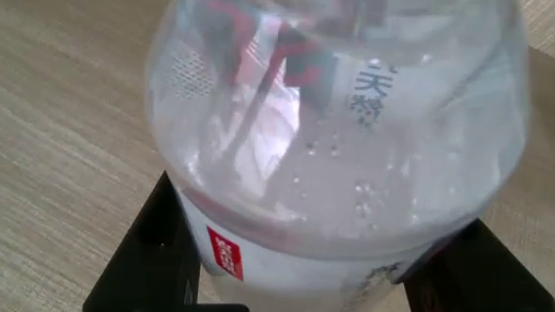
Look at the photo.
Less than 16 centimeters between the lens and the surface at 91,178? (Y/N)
N
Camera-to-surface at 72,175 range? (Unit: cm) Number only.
20.7
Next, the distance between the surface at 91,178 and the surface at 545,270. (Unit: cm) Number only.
30.8
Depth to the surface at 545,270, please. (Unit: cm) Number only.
24.7
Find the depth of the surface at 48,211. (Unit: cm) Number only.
19.6
